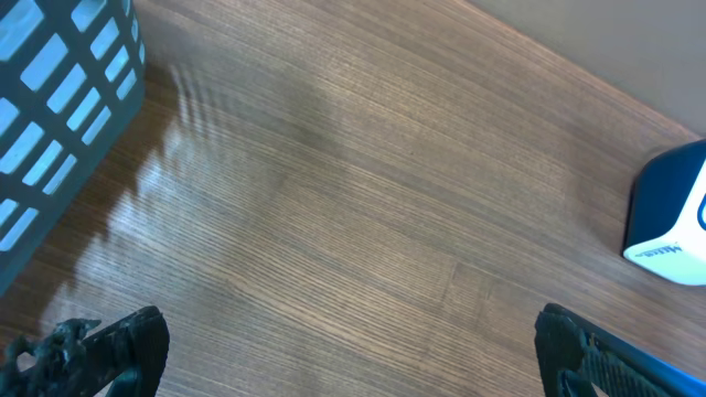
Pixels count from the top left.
In the gripper's forward direction, the gap from the tips to the white barcode scanner measures 0.197m.
To line the gripper up with the white barcode scanner, it needs to move 0.274m to the right.
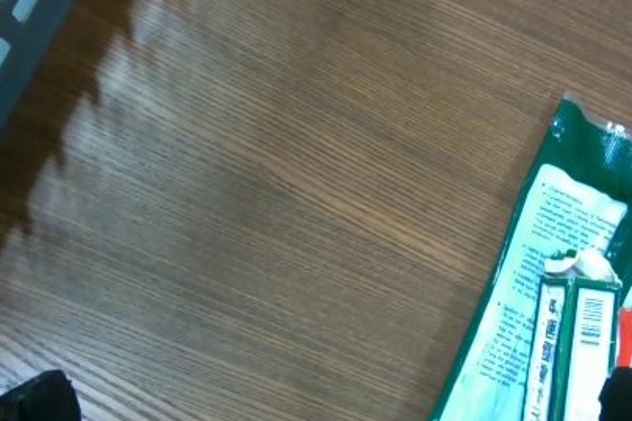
In the gripper's forward direction, the gap from the tips to the pack at 620,201 measures 0.182m.
To line the gripper up with the pack at 620,201, it needs to move 0.151m to the right.
